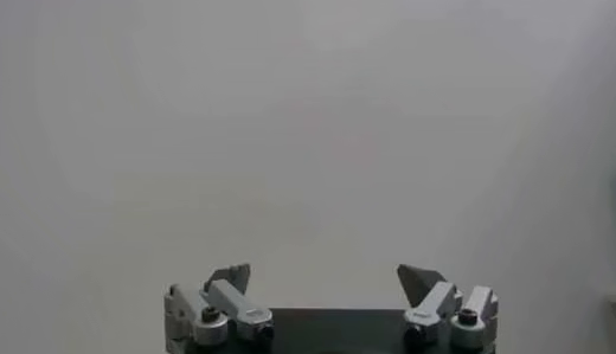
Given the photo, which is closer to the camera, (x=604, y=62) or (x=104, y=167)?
(x=104, y=167)

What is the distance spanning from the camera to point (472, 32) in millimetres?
644

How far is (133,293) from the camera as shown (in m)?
0.518

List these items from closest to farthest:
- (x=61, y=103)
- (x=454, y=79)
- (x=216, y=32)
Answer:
(x=61, y=103)
(x=216, y=32)
(x=454, y=79)

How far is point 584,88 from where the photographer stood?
0.667 meters

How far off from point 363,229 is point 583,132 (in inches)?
16.64

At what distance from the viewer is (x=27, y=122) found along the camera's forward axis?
1.639 feet

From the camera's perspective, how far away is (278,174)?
0.579 metres

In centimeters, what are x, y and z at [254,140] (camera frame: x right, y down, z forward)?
(-8.1, -5.4, 57.9)

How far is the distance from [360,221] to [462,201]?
0.171 metres

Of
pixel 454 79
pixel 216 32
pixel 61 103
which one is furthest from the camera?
pixel 454 79

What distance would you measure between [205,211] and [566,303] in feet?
1.997

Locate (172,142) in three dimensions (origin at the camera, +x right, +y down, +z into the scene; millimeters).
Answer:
(-194, -49, 553)

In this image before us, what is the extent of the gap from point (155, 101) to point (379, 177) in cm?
34.6

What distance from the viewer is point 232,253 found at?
1.796ft

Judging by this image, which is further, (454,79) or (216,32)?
(454,79)

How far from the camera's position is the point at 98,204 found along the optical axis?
526mm

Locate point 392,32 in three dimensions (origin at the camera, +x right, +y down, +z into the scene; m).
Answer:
(0.137, -0.234, 0.630)

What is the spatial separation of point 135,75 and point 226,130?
0.144m

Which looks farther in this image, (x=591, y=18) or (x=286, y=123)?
(x=591, y=18)

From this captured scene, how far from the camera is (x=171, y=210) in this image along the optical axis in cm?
54.4

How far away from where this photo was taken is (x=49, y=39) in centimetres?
50.6

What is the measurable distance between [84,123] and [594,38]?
83.6cm
